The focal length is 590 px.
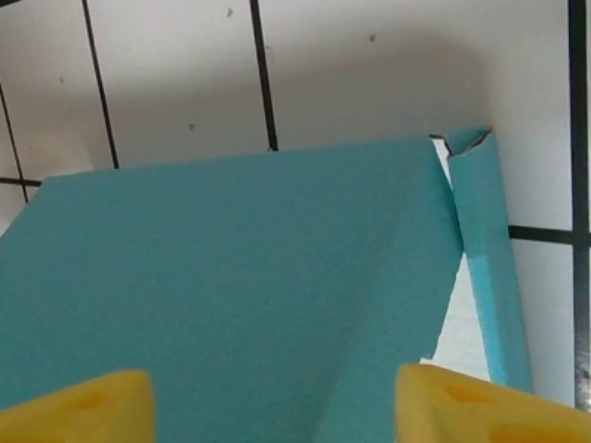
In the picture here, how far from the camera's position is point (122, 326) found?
0.147 meters

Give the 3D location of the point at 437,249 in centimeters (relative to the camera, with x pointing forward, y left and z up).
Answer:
(14.3, -3.4, -0.7)

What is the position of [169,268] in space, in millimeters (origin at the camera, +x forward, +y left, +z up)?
(155, 34, -13)

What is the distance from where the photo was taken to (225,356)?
12.5 cm

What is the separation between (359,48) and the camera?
17.7 centimetres

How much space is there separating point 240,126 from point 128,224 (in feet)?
0.193

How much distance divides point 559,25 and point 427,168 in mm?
48

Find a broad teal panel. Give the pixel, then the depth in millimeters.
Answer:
[231, 282], 140 millimeters

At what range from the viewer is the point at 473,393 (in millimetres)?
82

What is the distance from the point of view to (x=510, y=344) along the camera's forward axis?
0.548 feet

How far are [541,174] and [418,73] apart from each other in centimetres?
4.3

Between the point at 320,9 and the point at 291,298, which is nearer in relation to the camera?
the point at 291,298

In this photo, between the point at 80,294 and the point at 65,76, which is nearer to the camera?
the point at 80,294

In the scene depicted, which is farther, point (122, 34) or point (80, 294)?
point (122, 34)

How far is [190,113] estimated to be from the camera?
0.757 ft

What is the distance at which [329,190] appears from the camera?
0.147m

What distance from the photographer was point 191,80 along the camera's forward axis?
22.5 cm

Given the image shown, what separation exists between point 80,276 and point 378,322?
0.319 ft
